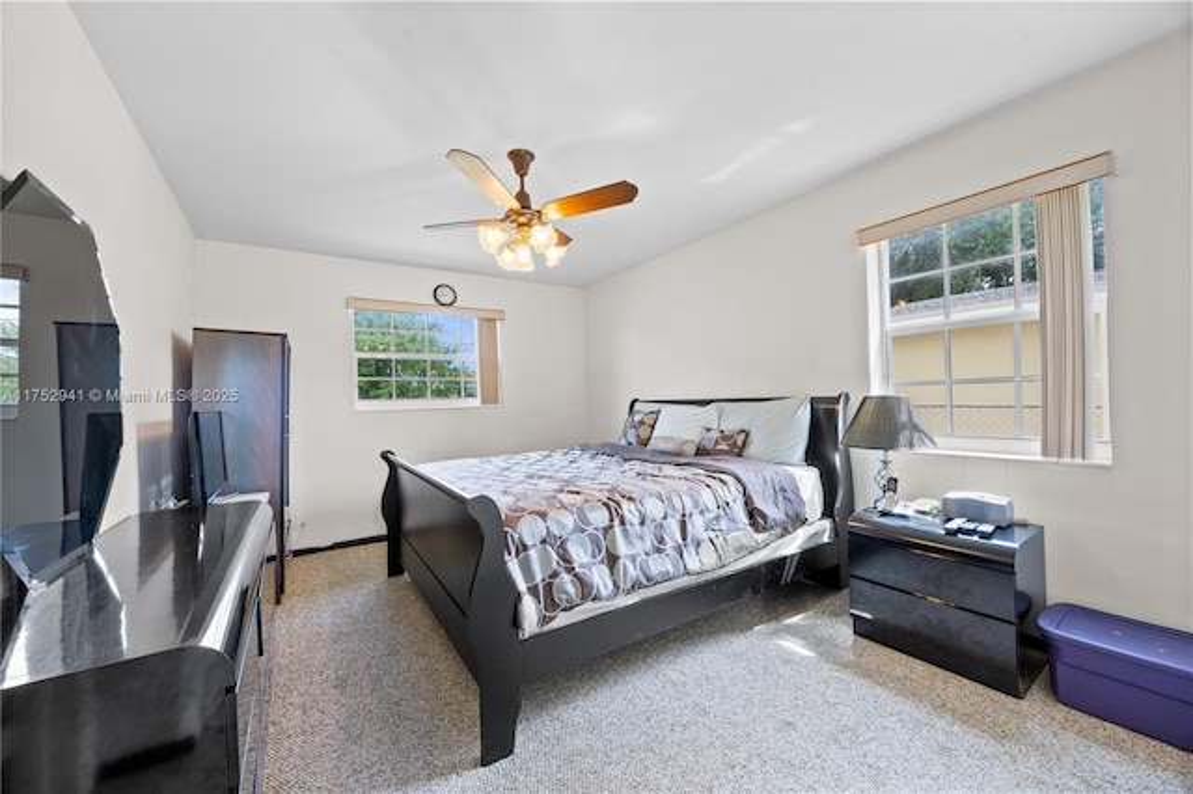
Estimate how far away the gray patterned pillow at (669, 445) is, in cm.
330.5
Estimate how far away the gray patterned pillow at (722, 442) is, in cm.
316.8
